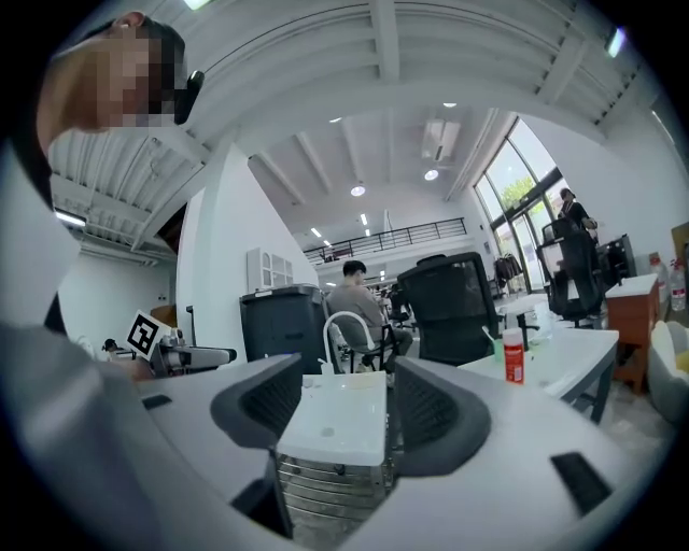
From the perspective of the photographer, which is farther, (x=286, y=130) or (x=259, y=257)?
(x=259, y=257)

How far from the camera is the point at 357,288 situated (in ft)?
4.32

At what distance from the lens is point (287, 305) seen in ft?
3.33

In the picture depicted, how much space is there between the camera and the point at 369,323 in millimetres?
1279

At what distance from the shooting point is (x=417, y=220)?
6132 millimetres

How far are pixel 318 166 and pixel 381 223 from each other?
3372 mm

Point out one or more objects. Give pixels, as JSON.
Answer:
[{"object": "orange bottle", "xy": [512, 356]}]

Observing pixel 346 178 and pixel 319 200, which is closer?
pixel 346 178

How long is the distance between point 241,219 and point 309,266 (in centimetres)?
332.8

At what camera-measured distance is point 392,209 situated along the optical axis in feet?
20.82

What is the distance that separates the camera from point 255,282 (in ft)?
6.99

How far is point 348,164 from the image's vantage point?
537.3cm

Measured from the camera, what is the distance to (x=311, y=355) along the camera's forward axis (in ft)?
3.16

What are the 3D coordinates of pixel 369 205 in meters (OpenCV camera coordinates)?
(0.906, -2.953, 6.423)

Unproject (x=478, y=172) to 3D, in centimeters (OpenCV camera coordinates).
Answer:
(442.5, -349.5, 405.3)

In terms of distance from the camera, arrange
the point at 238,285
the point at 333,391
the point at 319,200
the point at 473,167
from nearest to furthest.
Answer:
1. the point at 333,391
2. the point at 238,285
3. the point at 473,167
4. the point at 319,200

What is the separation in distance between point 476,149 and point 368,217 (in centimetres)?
461.9

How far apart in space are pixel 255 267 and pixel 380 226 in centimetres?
554.7
